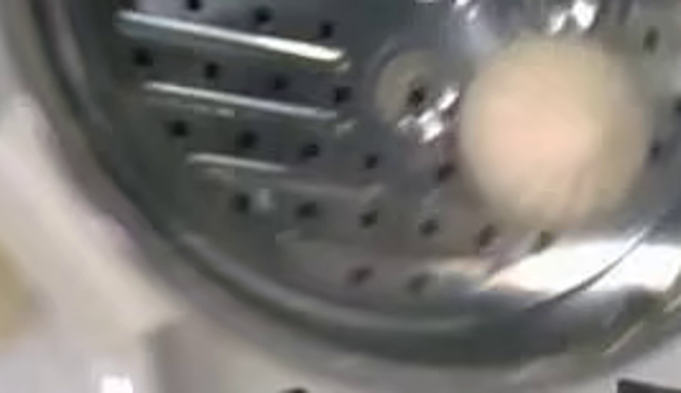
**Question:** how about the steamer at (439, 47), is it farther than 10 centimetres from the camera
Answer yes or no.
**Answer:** Yes.

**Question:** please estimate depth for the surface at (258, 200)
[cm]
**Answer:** 32.6 centimetres.

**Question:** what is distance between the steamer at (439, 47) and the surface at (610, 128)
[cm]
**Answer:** 7.4 centimetres.

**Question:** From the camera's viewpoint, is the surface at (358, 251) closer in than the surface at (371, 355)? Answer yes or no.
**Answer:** No.

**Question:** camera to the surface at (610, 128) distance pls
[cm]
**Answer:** 29.8 centimetres.

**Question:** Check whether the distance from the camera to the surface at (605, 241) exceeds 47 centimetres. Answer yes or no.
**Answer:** No.

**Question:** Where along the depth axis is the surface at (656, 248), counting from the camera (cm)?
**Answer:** 31.0 centimetres.

